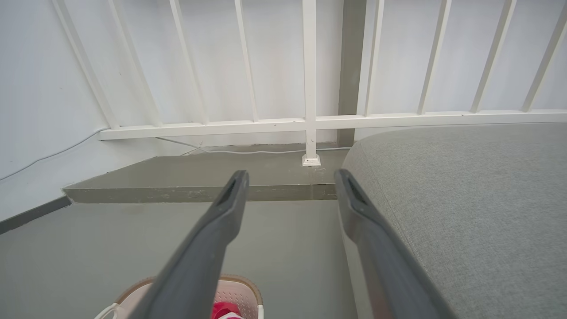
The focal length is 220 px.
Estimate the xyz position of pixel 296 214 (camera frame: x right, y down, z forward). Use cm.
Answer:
(4.9, 19.0, 74.0)

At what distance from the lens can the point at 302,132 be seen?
105.0 cm

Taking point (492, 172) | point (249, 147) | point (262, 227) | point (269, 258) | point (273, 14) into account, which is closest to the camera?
point (492, 172)

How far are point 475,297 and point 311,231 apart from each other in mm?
509

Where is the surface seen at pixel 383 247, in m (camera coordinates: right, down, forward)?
(0.031, 0.027, 0.065)

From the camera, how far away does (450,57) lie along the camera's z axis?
728 mm

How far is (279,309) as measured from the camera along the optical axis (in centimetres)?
49.0

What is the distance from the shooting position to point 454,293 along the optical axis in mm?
194

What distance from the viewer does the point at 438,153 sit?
0.362 metres

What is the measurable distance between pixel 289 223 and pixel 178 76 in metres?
0.802

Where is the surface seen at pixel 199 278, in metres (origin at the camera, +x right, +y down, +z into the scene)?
(-0.024, 0.035, 0.063)

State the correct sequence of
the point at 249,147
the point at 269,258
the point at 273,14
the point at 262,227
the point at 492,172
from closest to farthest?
the point at 492,172 → the point at 269,258 → the point at 262,227 → the point at 273,14 → the point at 249,147

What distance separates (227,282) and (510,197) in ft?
1.533

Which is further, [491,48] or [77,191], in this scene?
[77,191]

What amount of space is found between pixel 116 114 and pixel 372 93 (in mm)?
1002

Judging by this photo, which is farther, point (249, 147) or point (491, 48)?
point (249, 147)

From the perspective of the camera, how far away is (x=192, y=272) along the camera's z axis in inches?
2.44

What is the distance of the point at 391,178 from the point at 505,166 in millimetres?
155

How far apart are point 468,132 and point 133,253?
917 mm

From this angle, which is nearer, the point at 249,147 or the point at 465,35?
the point at 465,35

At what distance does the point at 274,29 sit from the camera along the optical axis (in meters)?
0.868

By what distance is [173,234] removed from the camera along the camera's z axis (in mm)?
710

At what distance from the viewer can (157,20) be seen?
85.3cm
